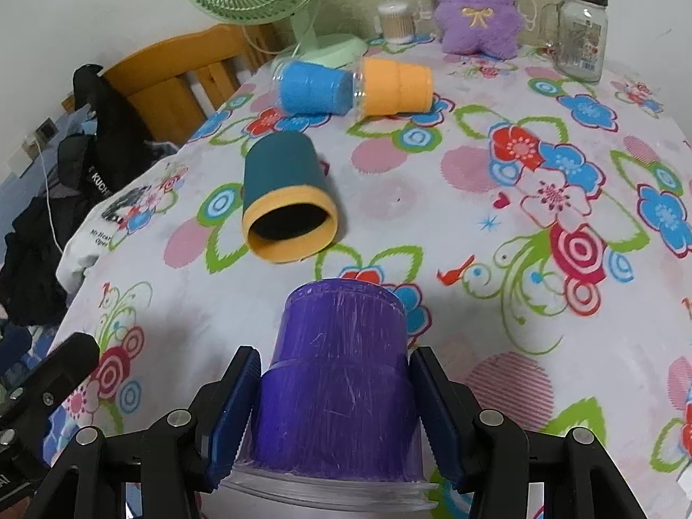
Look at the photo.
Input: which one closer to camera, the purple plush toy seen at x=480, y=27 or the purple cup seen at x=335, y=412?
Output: The purple cup
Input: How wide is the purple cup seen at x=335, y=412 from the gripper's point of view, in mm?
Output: About 47 millimetres
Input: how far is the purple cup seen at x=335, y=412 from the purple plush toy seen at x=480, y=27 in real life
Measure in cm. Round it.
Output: About 51 centimetres
